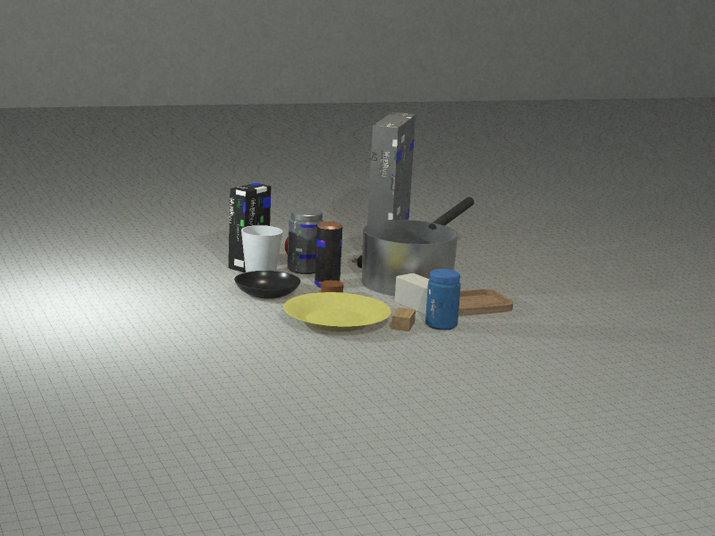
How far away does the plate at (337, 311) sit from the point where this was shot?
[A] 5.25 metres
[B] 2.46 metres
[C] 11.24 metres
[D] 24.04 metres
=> B
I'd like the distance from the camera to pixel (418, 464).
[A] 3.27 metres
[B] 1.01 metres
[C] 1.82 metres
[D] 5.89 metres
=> C
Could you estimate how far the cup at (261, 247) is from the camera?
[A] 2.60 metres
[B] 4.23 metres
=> A
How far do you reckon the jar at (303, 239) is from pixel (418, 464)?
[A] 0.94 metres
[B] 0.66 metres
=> A
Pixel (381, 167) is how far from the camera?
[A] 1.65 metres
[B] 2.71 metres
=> B
